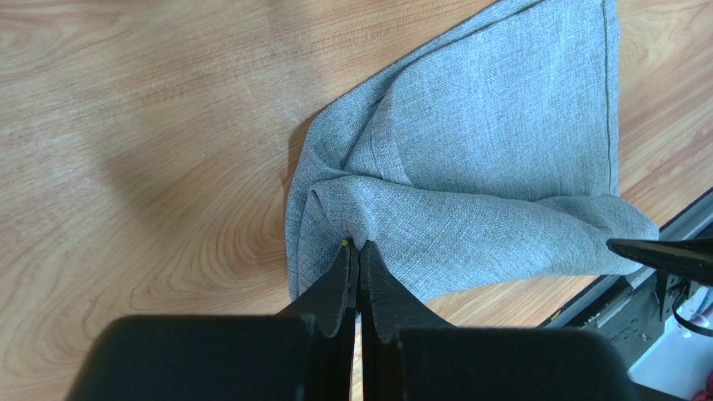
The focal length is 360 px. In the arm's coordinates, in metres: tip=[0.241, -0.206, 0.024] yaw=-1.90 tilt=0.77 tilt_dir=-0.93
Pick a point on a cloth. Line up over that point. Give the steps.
Cloth: pixel (457, 170)
Spot straight below the gripper: (340, 235)
Offset right in the image ≈ 0.065 m
Offset up in the image ≈ 0.025 m
Image right, in the arm's axes = (cos(yaw), sin(yaw)) = (cos(-1.90), sin(-1.90)) = (-0.323, -0.946)
Image up, in the arm's axes = (-sin(yaw), cos(yaw)) = (0.946, -0.323)
Move = offset right × image right + offset up × image up = 0.065 × (-0.323, -0.946) + 0.025 × (0.946, -0.323) = (0.003, -0.070) m
New position = tip + move = (0.241, -0.206) + (0.003, -0.070) = (0.244, -0.276) m
Distance to move = √(0.003² + (-0.070)²) = 0.070 m
Lined up already (within 0.02 m)? 0.070 ≥ 0.02, so no
